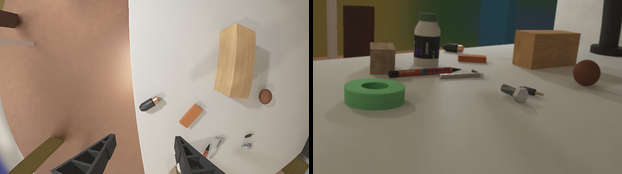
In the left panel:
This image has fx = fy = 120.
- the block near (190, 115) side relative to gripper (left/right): right
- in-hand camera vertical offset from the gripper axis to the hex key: 11.9 cm down
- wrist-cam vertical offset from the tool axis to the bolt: 14.1 cm down
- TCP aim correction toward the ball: 30.1 cm right / 3.0 cm up
